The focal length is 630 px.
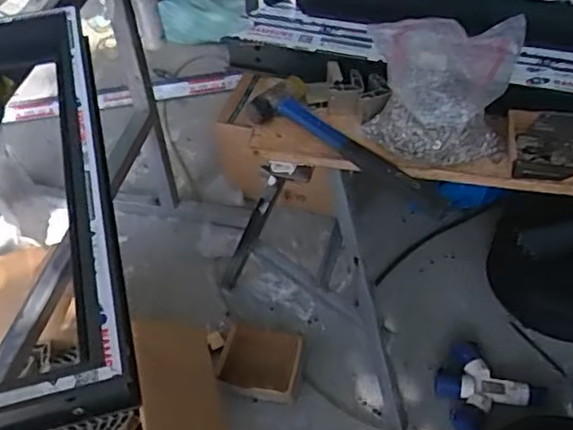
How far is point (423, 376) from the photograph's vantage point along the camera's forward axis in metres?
1.329

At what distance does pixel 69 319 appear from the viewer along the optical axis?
3.911 feet

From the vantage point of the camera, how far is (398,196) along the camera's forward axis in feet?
5.192

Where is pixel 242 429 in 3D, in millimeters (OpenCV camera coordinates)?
(-89, 433, 1267)

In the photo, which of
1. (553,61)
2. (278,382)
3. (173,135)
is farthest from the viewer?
(173,135)

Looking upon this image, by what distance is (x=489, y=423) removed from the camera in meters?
1.239

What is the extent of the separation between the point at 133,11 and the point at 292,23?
0.498 metres

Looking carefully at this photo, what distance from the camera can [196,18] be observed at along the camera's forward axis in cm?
244.8

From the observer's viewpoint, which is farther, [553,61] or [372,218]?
[372,218]

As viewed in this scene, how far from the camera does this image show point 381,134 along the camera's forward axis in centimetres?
78.9

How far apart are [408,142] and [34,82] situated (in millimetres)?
1685

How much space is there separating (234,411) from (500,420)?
0.531 meters

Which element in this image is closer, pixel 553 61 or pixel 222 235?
pixel 553 61

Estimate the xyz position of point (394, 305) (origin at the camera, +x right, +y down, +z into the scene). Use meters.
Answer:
(0.262, 0.220, 1.526)

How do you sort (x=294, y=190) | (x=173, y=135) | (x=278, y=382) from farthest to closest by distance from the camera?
(x=173, y=135)
(x=294, y=190)
(x=278, y=382)

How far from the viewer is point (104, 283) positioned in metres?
0.559

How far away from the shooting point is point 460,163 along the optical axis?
75.4cm

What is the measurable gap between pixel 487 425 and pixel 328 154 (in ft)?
2.444

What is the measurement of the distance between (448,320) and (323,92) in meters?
0.823

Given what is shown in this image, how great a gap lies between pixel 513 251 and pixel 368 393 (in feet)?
1.479

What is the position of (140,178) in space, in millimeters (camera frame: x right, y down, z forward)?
(-428, -109, 1846)

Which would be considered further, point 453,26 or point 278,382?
point 278,382

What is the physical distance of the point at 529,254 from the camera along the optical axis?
4.517 feet
